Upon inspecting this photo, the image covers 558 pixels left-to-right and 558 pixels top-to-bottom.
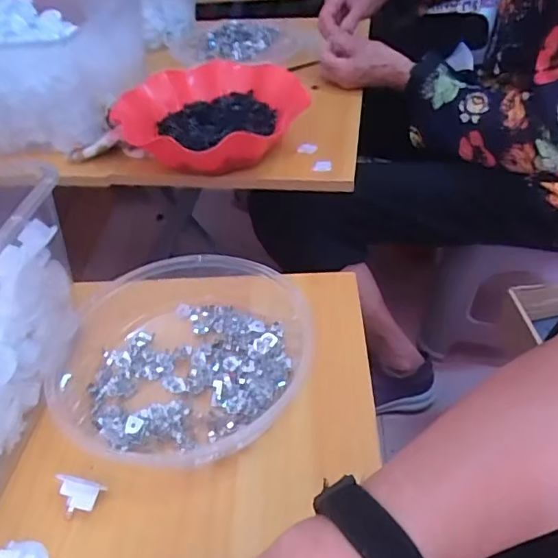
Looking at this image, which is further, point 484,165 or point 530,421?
point 484,165

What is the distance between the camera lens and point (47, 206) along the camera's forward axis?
38.1 centimetres

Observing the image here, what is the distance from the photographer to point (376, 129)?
2.550 feet

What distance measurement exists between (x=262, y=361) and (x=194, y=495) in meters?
0.107

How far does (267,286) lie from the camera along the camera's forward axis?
452 mm

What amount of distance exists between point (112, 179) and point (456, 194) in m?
0.449

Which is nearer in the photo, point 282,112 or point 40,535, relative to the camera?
point 40,535

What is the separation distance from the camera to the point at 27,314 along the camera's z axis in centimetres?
36.9

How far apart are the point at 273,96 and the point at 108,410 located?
18.07 inches

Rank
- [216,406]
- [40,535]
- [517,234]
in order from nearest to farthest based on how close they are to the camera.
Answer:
[40,535] → [216,406] → [517,234]

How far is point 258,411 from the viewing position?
1.224ft

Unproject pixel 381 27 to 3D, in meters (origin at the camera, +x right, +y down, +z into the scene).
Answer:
(0.175, -0.428, 0.895)

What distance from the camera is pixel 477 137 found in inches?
26.46

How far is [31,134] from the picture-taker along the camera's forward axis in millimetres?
680

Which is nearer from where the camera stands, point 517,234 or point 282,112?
point 282,112

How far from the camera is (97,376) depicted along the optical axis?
408 millimetres

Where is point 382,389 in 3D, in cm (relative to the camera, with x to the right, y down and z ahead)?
(17.9, 19.1, 90.5)

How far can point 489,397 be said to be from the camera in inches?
9.95

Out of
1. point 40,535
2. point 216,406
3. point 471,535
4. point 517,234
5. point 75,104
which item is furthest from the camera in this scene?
point 517,234

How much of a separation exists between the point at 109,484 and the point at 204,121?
1.548 ft

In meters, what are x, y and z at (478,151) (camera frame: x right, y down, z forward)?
(0.261, -0.168, 0.690)

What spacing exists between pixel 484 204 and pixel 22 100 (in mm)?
608

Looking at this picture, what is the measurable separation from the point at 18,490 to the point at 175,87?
0.528 metres
